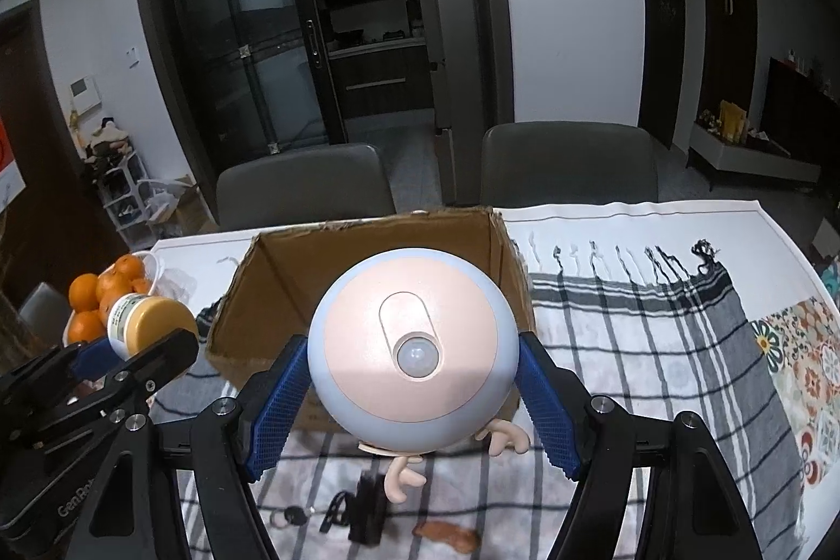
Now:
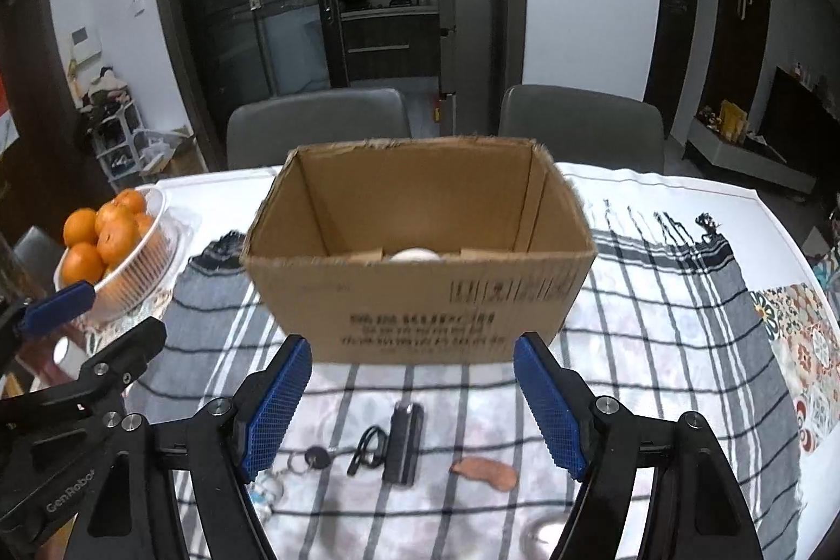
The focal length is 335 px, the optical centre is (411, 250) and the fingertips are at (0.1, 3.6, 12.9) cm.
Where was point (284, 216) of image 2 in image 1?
[249, 303]
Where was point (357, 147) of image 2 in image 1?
[313, 230]
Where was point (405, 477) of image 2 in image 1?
[371, 537]
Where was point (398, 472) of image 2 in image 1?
[364, 533]
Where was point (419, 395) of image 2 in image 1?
[387, 463]
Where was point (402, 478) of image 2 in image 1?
[368, 538]
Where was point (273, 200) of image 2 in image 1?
[235, 292]
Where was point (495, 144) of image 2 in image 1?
[450, 216]
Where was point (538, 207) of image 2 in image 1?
[499, 278]
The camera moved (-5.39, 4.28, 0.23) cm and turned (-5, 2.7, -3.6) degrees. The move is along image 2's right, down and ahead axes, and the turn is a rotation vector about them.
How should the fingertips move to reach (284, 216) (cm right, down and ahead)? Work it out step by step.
Match in image 1: (249, 303)
Lens distortion: too large to triangulate
Estimated depth ≈ 27.0 cm
Right of the camera ≈ -10.8 cm
Down from the camera ≈ -2.9 cm
From the fingertips = (right, down, depth) - fingertips = (-10.8, -2.9, 27.0) - (0.1, 3.6, 12.9) = (-10.9, -6.5, 14.1) cm
Would the fingertips close on that exact spot? no
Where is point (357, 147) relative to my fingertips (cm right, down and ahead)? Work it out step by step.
Match in image 1: (313, 230)
Lens distortion: small
Without the rotation = (313, 230) rotated by (5, -2.7, 3.6) degrees = (297, 193)
Parallax in x = 297 - 357 = -60 px
Pixels from centre = 297 - 411 = -114 px
Depth = (focal length · move right - pixels from centre · move ahead) / parallax = (335 · (-5.39) - (-114) · 0.23) / (-60) = (-1805.65 - (-26.22)) / (-60) = -1779.43 / (-60) = 29.7 cm
Right of the camera ≈ -5.0 cm
Down from the camera ≈ -9.5 cm
From the fingertips = (right, down, depth) - fingertips = (-5.0, -9.5, 29.7) - (0.1, 3.6, 12.9) = (-5.1, -13.1, 16.8) cm
Would the fingertips close on that exact spot? no
